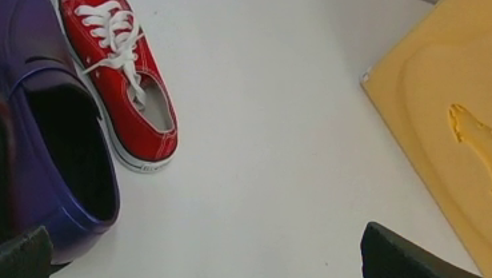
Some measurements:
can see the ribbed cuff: nope
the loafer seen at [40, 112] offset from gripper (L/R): left by 13.3 centimetres
